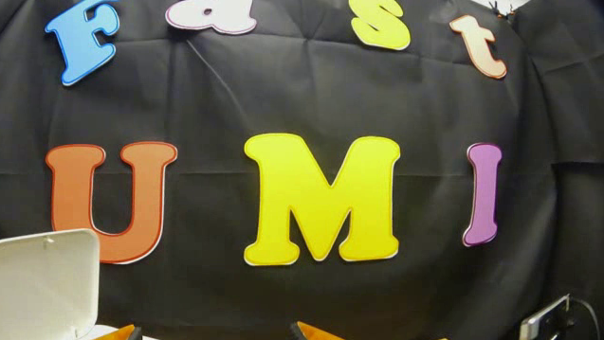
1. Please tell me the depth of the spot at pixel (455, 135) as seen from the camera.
Somewhere near 0.692 meters.
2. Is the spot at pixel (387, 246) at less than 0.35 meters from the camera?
No
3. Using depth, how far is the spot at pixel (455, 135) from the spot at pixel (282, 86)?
Estimated: 0.442 meters.
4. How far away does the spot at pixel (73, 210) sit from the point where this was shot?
Looks like 0.493 meters.
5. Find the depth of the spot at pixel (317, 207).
The camera is 0.598 meters from the spot at pixel (317, 207).
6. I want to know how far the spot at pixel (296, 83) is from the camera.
0.648 meters.
